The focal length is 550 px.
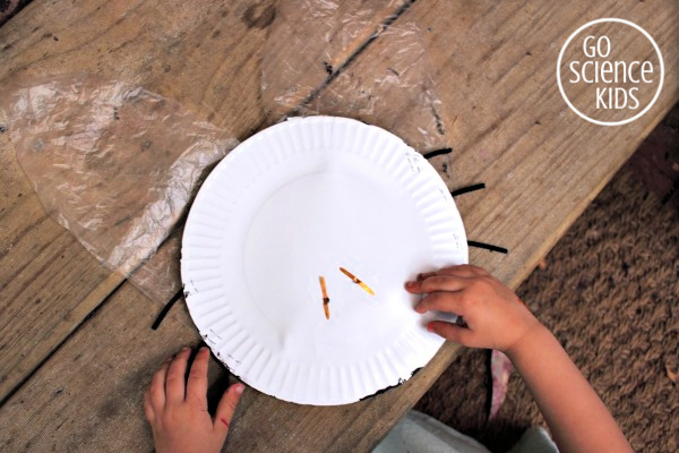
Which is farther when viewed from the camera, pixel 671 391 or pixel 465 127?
pixel 671 391

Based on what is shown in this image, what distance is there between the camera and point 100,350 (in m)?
0.64

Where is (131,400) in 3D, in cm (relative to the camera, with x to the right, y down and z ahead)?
(-24, 20, 64)

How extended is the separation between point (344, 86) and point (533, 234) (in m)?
0.30

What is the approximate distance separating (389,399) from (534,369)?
176 millimetres

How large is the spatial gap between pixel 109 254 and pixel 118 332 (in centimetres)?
9

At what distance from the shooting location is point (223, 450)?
65 centimetres

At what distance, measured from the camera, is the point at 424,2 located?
684 mm

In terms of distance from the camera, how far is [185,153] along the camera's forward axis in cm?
65

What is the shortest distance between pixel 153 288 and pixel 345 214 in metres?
0.24

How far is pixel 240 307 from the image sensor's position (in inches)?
24.4

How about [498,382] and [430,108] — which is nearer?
[430,108]

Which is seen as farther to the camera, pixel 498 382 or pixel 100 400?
pixel 498 382

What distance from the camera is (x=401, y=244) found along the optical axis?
0.63m

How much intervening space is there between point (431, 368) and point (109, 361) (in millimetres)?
379

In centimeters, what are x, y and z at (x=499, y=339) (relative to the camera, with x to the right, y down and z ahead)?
(19, 13, 64)

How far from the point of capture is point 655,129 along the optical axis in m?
0.99

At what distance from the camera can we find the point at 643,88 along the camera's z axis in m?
0.70

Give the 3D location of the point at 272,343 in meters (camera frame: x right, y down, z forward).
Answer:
(-0.08, 0.13, 0.62)

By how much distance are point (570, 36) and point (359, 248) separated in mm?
388

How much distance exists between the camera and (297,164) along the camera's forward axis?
2.08 ft
